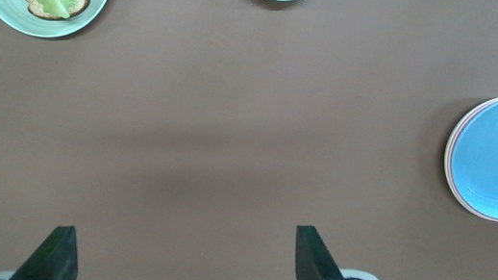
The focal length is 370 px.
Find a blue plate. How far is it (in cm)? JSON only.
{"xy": [480, 157], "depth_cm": 56.8}
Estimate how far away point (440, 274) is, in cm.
60.2
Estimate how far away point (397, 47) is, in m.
0.568
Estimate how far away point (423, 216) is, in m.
0.594
